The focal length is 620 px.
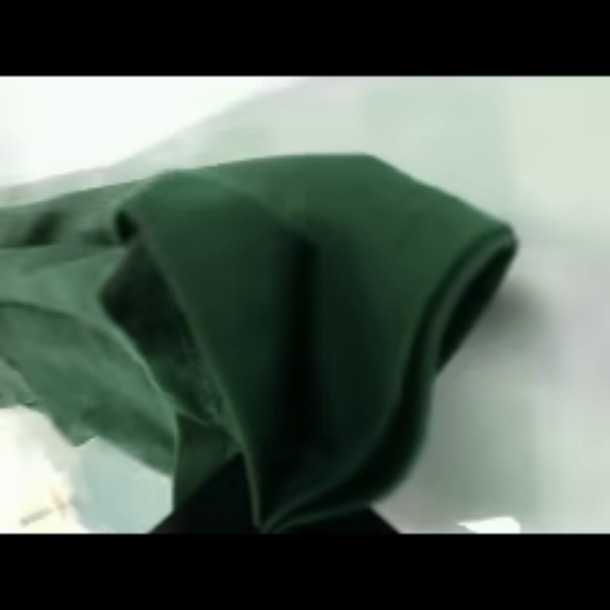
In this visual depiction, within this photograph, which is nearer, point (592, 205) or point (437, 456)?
point (592, 205)

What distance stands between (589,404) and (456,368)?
37 millimetres

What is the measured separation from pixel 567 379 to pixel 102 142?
227mm

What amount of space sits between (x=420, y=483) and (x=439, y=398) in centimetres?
3.7

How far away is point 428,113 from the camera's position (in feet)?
0.502

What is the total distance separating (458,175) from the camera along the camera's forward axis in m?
0.154

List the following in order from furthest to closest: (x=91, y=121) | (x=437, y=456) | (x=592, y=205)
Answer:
(x=91, y=121) > (x=437, y=456) > (x=592, y=205)

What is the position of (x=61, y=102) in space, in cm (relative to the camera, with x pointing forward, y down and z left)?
(30.8, -11.7, 10.0)

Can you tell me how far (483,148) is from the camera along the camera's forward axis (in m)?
0.146

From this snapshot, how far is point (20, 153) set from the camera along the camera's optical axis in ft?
1.229

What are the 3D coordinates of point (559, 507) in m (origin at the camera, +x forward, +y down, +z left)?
(0.170, 0.046, -0.080)

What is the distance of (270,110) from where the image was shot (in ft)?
0.641

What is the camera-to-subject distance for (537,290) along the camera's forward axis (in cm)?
15.0

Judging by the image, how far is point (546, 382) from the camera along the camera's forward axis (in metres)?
0.158

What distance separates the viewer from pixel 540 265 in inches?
5.79

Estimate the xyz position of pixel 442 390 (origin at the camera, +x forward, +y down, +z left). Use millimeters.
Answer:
(186, 15, -53)

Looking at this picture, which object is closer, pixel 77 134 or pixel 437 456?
pixel 437 456

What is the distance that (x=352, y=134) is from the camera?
17.4 centimetres

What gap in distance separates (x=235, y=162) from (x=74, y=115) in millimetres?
128

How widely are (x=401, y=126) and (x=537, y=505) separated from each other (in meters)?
0.110

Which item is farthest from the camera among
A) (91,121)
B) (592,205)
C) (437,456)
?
(91,121)

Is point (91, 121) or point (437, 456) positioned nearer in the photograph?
point (437, 456)

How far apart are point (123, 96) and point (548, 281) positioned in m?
0.191
